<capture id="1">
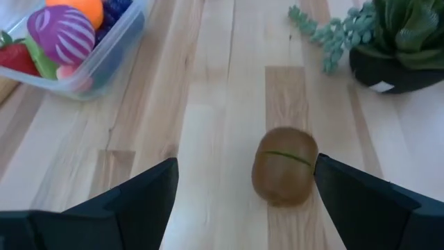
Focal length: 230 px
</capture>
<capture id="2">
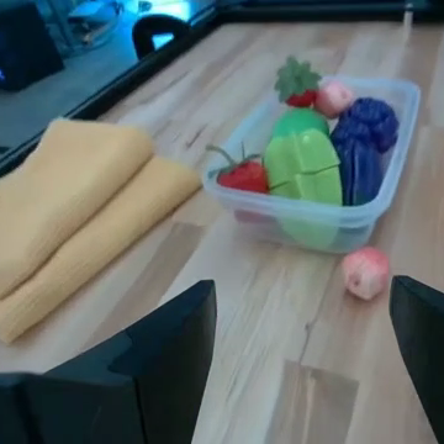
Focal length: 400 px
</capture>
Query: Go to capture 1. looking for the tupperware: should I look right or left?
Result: left
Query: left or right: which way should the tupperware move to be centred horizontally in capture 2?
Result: left
